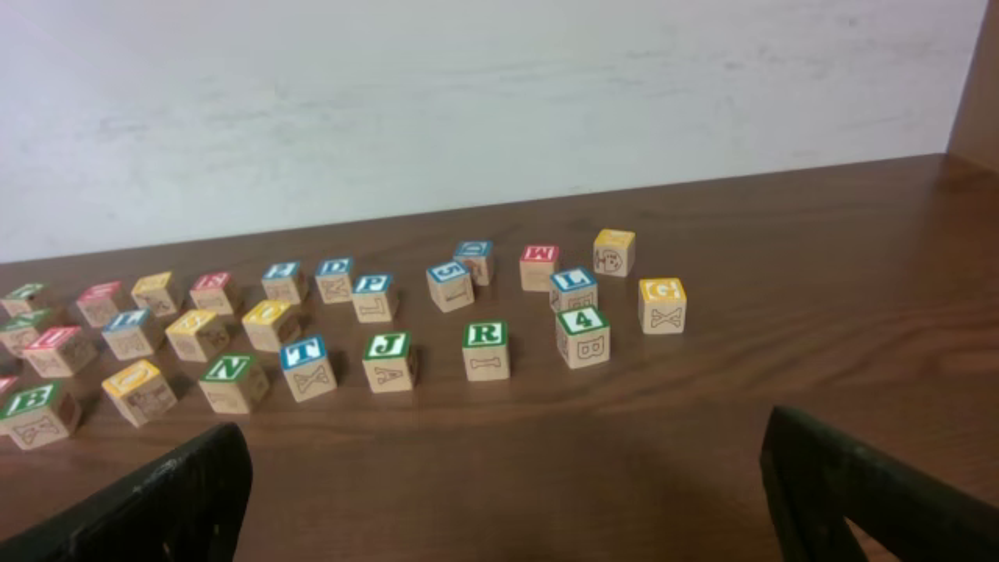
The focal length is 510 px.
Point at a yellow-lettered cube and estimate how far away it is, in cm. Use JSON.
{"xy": [272, 327], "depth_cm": 39.7}
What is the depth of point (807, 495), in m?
0.08
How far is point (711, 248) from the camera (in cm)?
47.5
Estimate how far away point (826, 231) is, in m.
0.48
